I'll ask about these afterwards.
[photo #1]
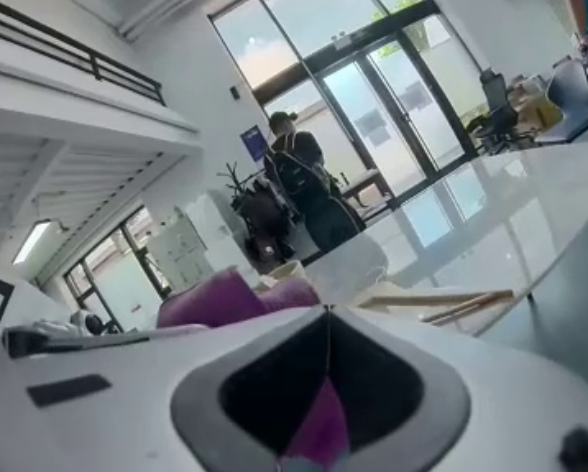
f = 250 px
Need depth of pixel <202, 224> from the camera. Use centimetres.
Depth: 338 centimeters.

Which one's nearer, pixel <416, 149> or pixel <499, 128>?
The closer one is pixel <499, 128>.

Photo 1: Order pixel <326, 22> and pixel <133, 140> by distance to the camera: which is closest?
Pretty sure it's pixel <133, 140>.

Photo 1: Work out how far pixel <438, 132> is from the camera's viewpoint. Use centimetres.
Around 332 centimeters.

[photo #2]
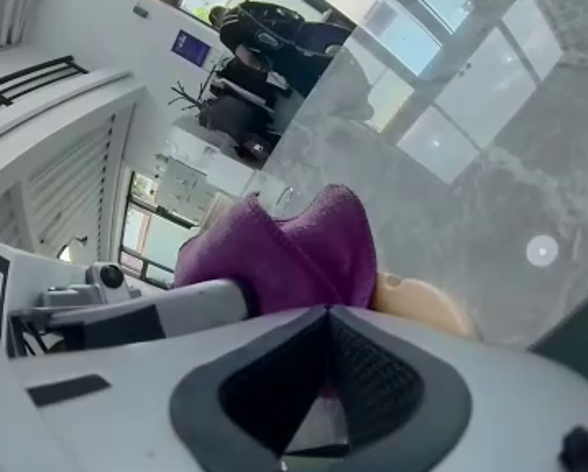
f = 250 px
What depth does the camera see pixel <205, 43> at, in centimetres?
I'd say 243 centimeters.

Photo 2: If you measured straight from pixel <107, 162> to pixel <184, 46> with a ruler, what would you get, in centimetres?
They're about 227 centimeters apart.

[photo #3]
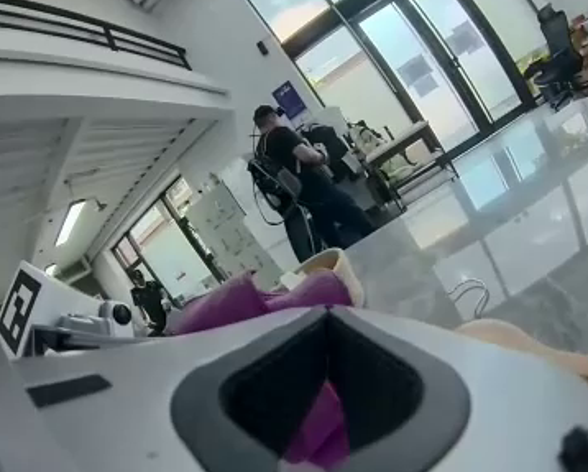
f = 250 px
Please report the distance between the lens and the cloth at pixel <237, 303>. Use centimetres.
I'd estimate 17 centimeters.

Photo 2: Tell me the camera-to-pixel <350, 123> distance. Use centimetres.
Around 29 centimeters.

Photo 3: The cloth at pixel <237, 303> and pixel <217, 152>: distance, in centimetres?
approx 383 centimeters

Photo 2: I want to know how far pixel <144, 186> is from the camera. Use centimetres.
Approximately 426 centimeters.

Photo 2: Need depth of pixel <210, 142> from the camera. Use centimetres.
Pixel <210, 142> sits about 295 centimeters away.

